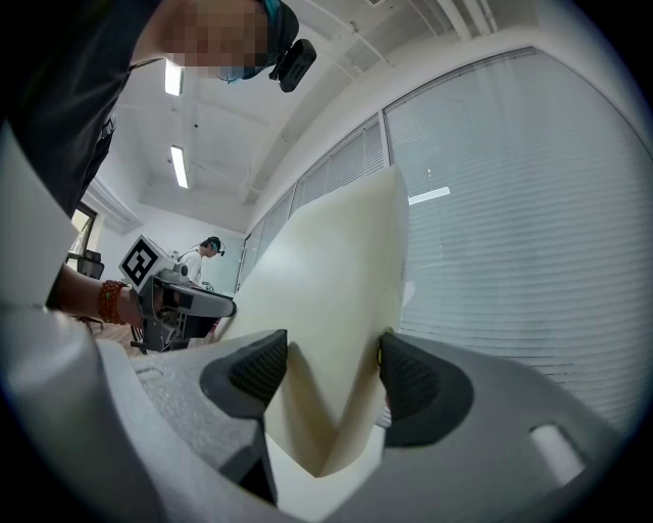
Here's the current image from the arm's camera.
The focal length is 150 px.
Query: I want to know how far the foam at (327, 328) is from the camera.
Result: Estimated at 10.3 cm.
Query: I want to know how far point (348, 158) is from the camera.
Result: Estimated at 101.1 cm.
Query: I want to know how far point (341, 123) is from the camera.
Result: Estimated at 120.6 cm.
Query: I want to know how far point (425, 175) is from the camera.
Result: Estimated at 52.2 cm.
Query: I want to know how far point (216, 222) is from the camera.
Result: Estimated at 390.4 cm.
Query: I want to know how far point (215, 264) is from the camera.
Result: Estimated at 375.5 cm.
